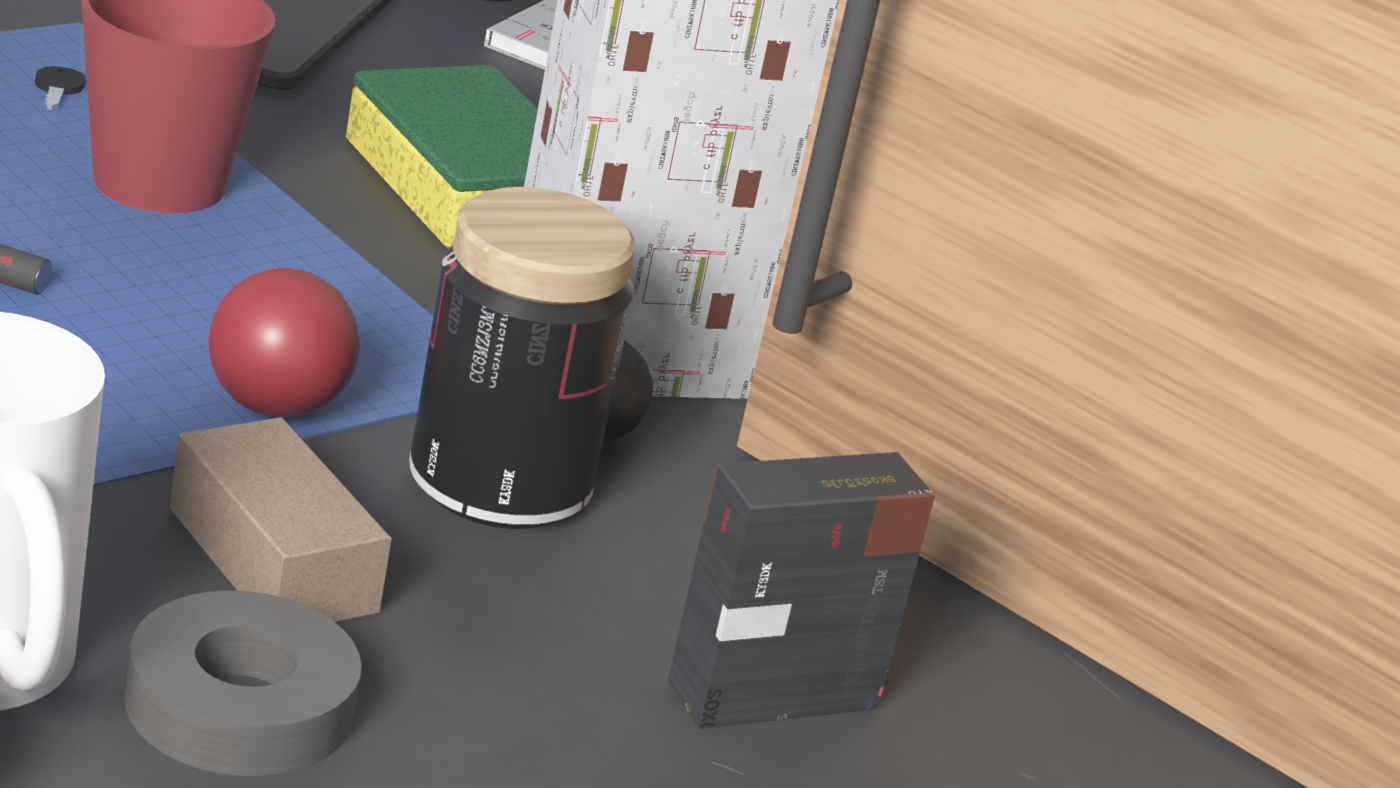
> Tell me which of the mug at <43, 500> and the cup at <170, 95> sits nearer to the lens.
The mug.
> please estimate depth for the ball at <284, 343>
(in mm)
1021 mm.
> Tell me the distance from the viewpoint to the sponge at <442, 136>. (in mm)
1216 mm.
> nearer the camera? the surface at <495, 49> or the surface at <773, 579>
The surface at <773, 579>.
